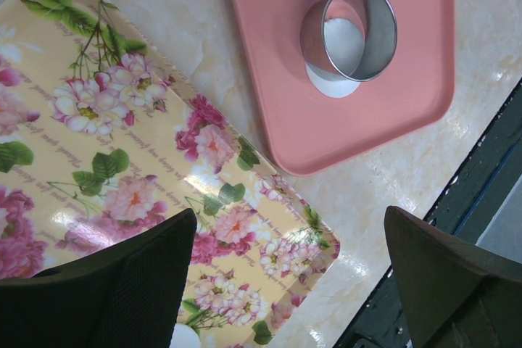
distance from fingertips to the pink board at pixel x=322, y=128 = 0.146 m
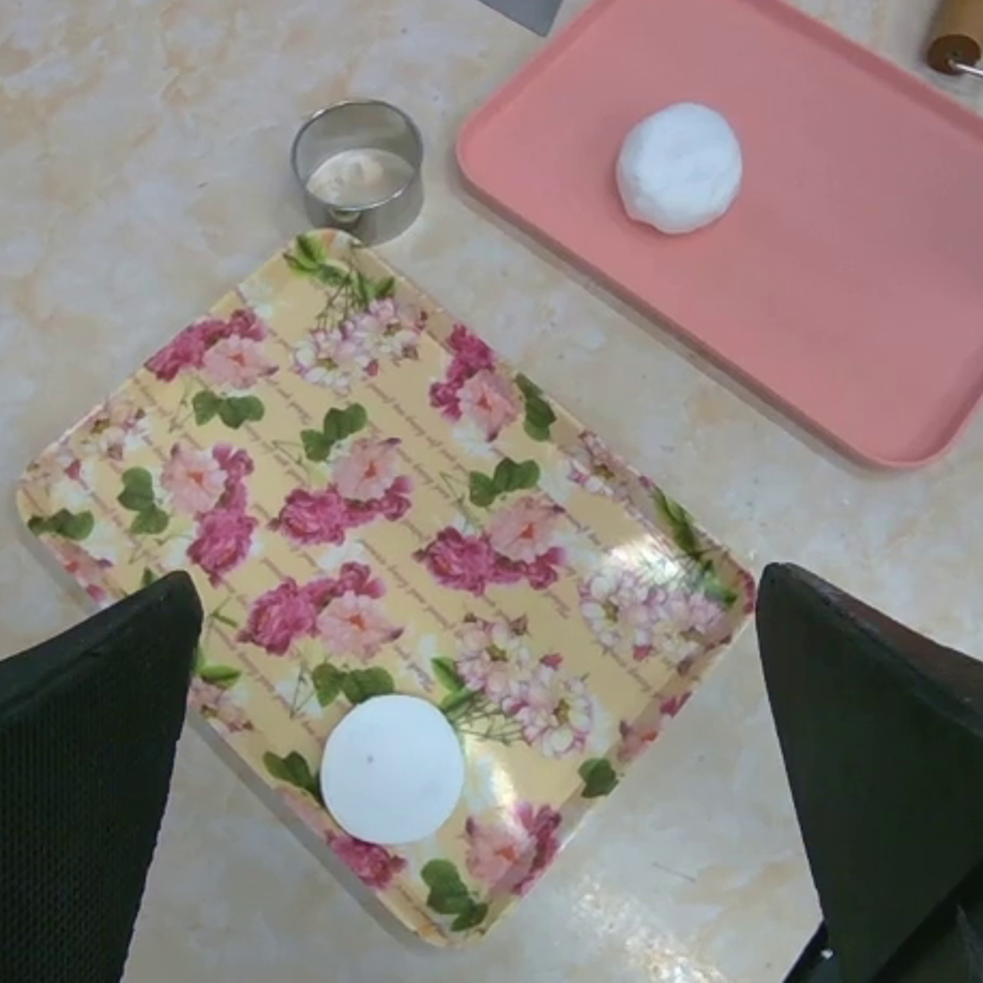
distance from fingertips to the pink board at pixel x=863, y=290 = 0.412 m
